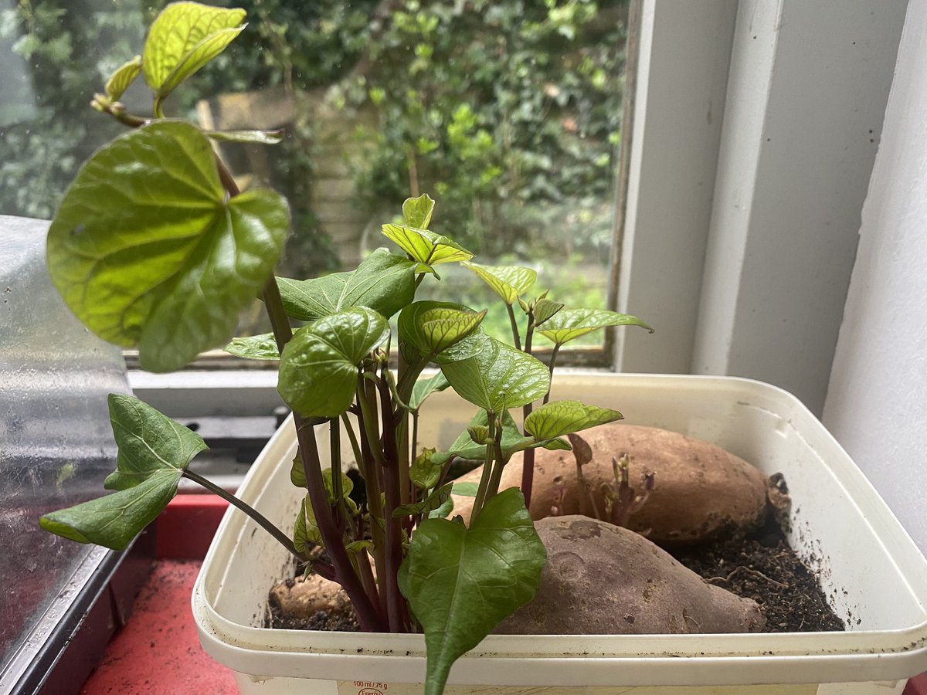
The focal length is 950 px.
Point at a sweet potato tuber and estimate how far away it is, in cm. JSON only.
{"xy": [676, 493], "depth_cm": 41.8}
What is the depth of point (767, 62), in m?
0.411
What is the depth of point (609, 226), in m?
0.513
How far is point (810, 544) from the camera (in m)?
0.403
